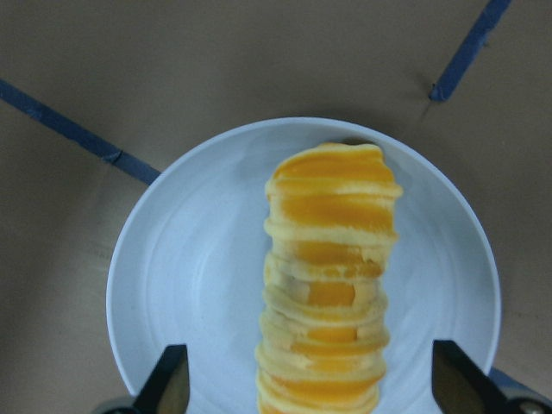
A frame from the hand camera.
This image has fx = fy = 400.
Relative to the gripper's current aim, how far over and up or down is the plate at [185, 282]? Left 64 millimeters / up 7 millimeters
How far away does the plate sit from the point where this was shot? 227 millimeters
